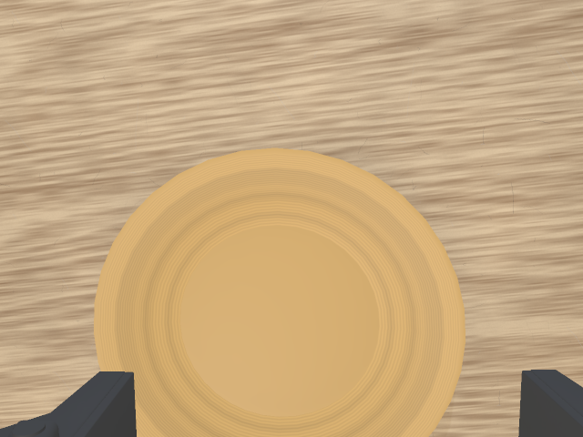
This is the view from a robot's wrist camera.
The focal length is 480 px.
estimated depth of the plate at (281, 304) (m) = 0.31
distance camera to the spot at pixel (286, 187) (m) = 0.29
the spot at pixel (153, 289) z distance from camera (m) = 0.30
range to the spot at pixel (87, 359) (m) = 0.32
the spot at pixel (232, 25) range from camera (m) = 0.29
